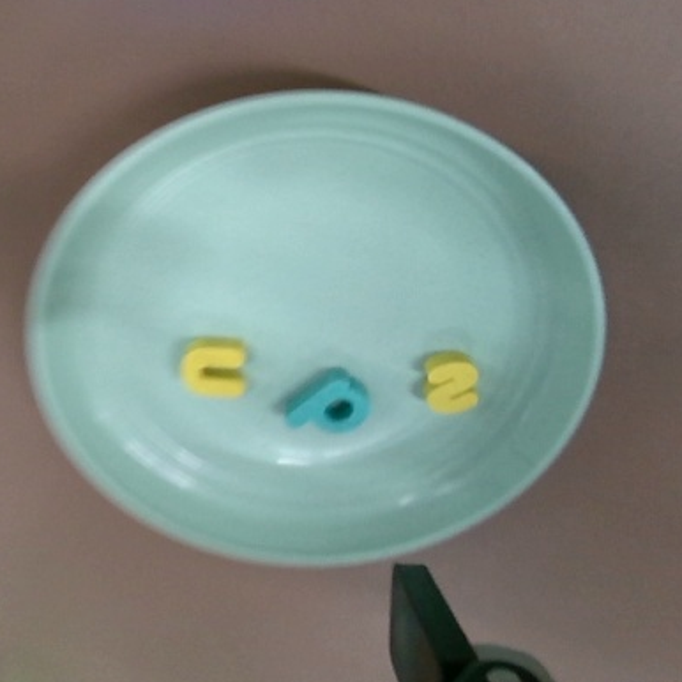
Where do I need to move, side to side and up and down, to be pointing at the mint-green plate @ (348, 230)? A rough figure will do.

Right: 49 mm; up: 85 mm

Report the distance the mint-green plate lies ahead of the fingertips along the gripper's heading. A rough figure will do.

Roughly 81 mm

